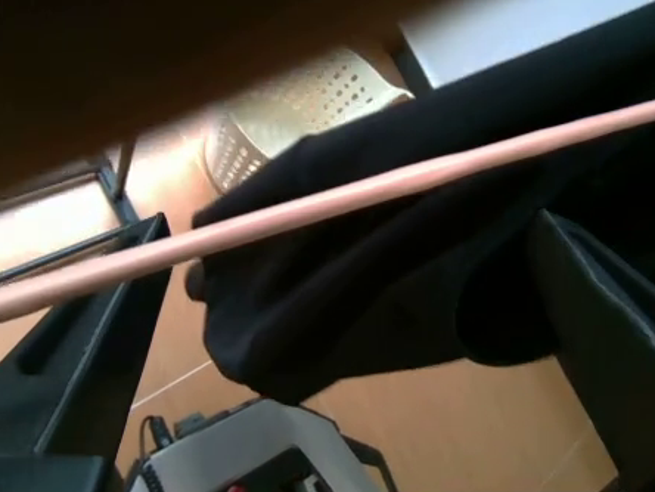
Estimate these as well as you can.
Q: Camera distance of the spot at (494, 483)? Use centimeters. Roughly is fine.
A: 136 centimeters
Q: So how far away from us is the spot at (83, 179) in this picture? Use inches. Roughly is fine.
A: 43 inches
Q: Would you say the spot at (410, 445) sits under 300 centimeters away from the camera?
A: Yep
